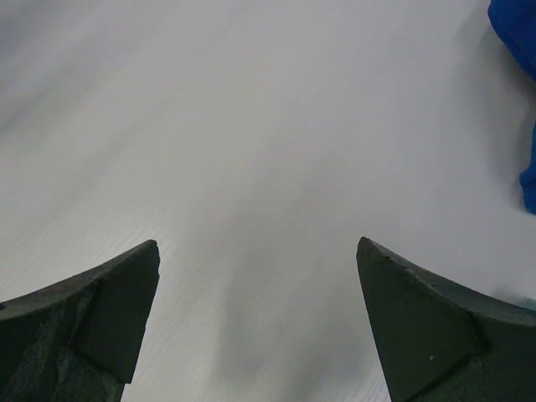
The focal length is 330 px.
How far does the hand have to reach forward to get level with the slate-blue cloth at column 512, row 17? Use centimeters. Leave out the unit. 17.2
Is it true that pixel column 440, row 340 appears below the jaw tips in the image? yes
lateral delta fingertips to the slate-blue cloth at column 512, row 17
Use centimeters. right by 18.0
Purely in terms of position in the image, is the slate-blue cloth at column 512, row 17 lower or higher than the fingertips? higher
